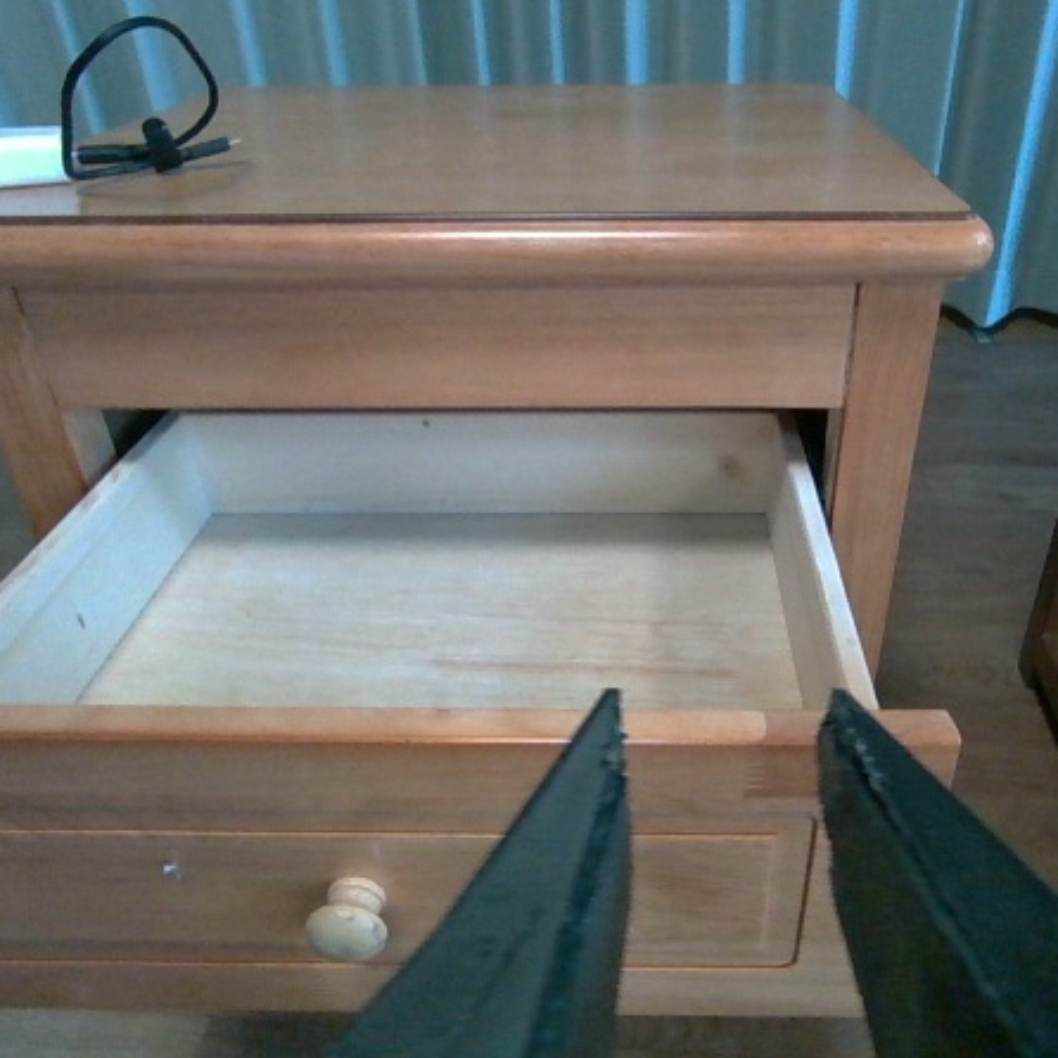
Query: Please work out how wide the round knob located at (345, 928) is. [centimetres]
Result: about 2.4 centimetres
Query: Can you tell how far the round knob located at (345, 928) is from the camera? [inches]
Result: about 11.4 inches
